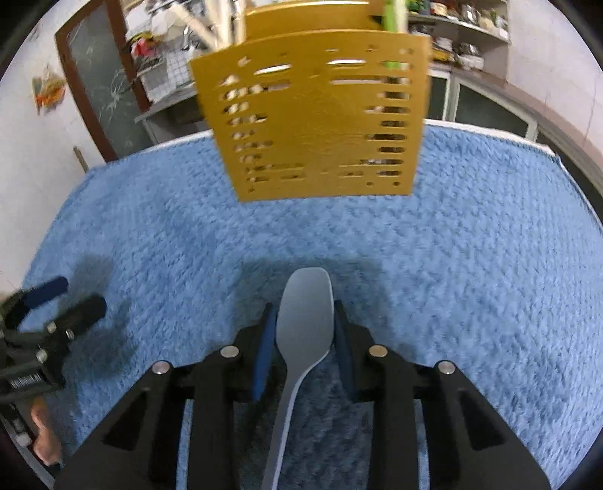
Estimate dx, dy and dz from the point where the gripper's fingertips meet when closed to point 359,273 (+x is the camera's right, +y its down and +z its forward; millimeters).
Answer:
(35, -21, 13)

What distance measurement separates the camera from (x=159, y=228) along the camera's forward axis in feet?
0.643

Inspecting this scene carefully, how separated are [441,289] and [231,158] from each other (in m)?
0.175

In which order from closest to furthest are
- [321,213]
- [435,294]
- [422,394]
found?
[422,394] → [435,294] → [321,213]

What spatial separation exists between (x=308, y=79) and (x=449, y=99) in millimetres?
1254

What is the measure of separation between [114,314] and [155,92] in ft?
5.416

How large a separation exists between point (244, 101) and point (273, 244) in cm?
10.2

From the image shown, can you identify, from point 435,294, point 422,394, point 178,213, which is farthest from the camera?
point 178,213

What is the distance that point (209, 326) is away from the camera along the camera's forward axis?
0.431 ft

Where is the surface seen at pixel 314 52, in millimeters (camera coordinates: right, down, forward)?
(7, -112, 98)

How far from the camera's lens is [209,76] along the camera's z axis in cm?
10.9

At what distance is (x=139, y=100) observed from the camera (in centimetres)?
105.9

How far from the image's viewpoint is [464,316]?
0.112 meters

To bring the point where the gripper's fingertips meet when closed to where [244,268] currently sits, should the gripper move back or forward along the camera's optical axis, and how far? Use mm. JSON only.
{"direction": "forward", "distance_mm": 26}

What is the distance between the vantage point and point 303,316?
0.376 feet

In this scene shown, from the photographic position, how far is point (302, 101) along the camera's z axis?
126mm

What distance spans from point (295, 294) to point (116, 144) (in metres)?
2.033

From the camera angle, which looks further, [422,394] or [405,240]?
[405,240]

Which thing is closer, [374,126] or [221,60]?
[221,60]

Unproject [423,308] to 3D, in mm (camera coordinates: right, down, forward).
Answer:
(72, 36, 121)

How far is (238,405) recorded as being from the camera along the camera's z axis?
0.101m

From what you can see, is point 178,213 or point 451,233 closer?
point 451,233

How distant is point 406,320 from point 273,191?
14.0 cm

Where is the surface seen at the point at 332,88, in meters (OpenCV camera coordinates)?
(0.019, -0.097, 0.117)

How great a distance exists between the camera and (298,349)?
0.102 m

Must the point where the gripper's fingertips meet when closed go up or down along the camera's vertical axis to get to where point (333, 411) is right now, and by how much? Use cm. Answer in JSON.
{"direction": "down", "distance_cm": 4.6}

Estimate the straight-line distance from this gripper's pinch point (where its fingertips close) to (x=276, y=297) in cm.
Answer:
2.1
